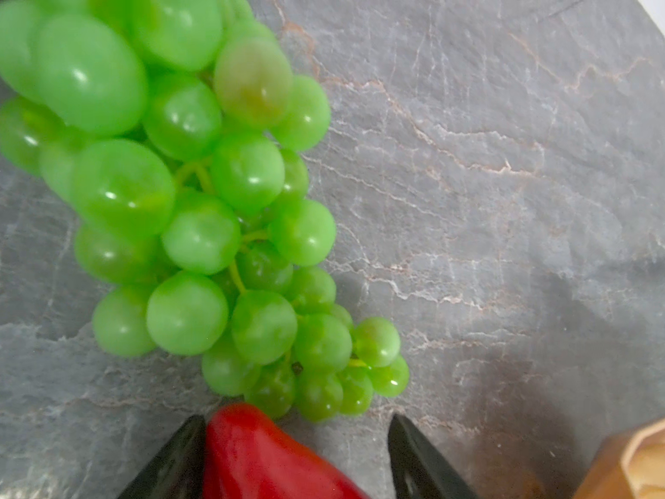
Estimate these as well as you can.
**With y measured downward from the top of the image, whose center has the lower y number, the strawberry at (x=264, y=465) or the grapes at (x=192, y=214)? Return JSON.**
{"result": "the grapes"}

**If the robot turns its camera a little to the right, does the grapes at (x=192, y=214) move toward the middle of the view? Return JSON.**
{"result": "no"}

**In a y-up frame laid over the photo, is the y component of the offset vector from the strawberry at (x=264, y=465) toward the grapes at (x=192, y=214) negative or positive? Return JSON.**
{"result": "positive"}

